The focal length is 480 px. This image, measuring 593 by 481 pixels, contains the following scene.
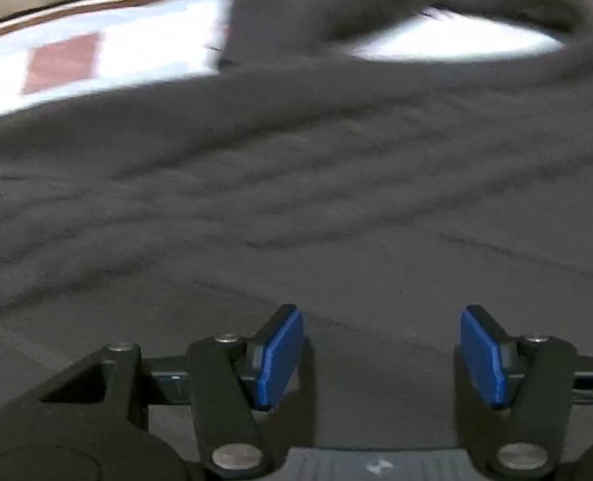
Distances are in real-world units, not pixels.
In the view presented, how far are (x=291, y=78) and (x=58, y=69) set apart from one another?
20.7 centimetres

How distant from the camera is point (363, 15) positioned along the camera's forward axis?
31.6 cm

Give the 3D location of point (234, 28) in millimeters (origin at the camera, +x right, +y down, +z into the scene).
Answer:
(-46, -143, 309)

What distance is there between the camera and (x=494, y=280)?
21.9cm

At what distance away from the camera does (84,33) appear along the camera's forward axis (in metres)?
0.366

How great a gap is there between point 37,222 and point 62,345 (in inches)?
2.42

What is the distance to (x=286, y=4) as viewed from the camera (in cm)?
31.3

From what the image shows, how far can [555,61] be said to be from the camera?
0.287 m

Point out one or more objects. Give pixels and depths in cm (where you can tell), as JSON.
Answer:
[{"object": "dark grey-brown cable-knit sweater", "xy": [372, 165]}, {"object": "checked sheet", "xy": [59, 62], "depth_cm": 34.5}]

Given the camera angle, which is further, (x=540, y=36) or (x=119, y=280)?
(x=540, y=36)

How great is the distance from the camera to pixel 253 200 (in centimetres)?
24.1

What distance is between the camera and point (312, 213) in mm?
238

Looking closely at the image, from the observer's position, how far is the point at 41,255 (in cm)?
21.0

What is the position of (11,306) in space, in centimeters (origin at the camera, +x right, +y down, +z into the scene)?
(-13.7, 3.3, 20.2)

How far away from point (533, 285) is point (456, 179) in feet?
0.234

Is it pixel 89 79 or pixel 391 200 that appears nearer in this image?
pixel 391 200

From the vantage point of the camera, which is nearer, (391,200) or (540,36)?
(391,200)

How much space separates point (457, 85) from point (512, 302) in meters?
0.142
